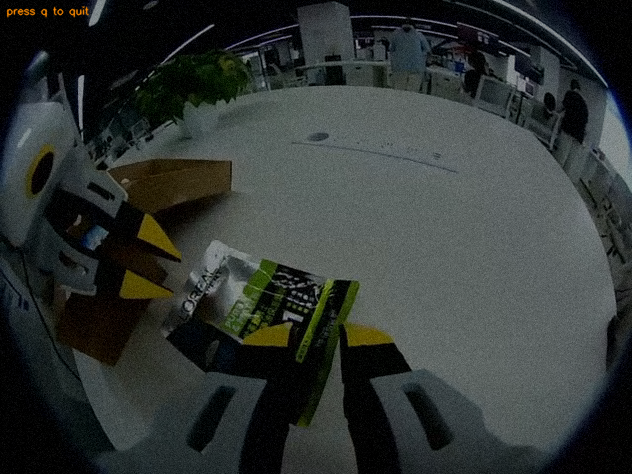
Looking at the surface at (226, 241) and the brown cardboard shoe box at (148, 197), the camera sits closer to the brown cardboard shoe box at (148, 197).
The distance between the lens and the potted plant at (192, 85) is 39.0 centimetres.
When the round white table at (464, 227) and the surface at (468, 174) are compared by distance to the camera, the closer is the round white table at (464, 227).
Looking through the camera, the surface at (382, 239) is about 19.2 centimetres away.
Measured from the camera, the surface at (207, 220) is 24.4 centimetres away.
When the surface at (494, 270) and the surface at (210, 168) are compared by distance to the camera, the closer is the surface at (494, 270).
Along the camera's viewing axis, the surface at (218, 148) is 40.9 centimetres out.
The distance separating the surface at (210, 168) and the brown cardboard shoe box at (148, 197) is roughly 8.6 centimetres.
